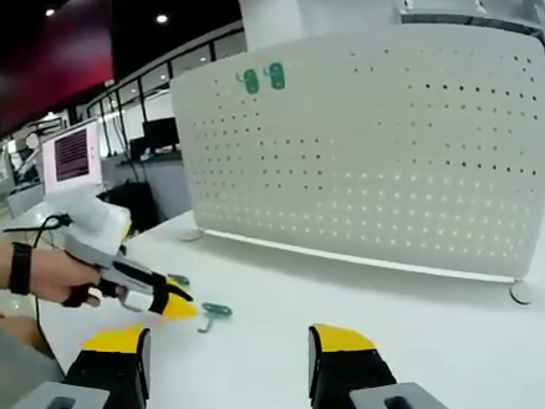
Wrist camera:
Going straight from the green hook seen at (215,312) to the surface at (9,260) covers 28 cm.
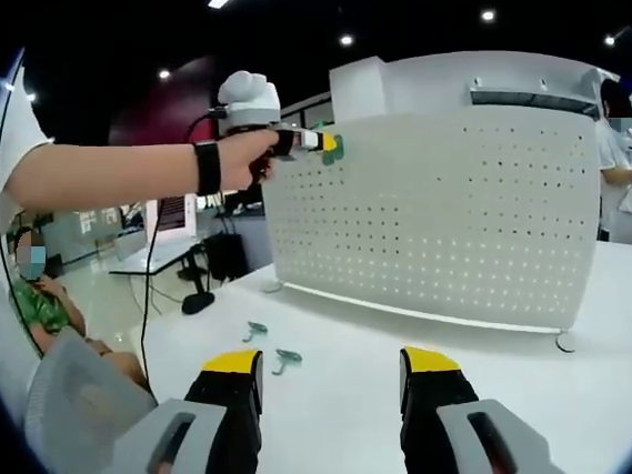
Going straight from the white table seen at (339,345) to the surface at (254,239) covers 227 cm.
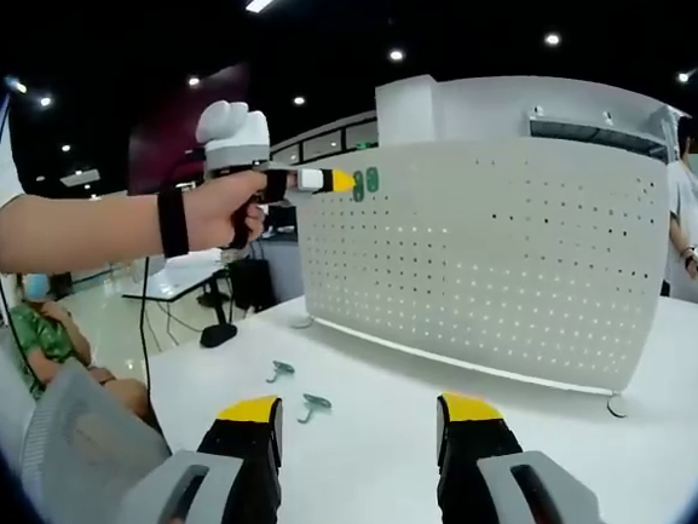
Going straight from the surface at (514,132) to the table seen at (368,465) covers 289 cm.
